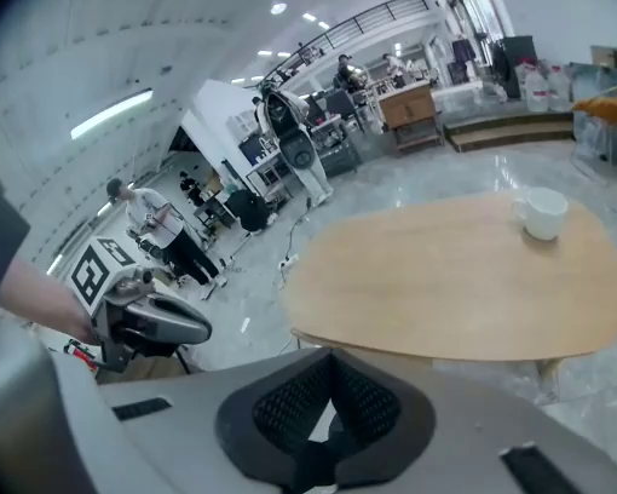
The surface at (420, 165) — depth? ~1817 millimeters
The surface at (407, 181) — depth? ~1731 millimeters
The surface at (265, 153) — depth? ~3537 millimeters
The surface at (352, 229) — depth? ~754 millimeters
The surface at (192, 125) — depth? ~3746 millimeters
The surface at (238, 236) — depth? ~3695 millimeters
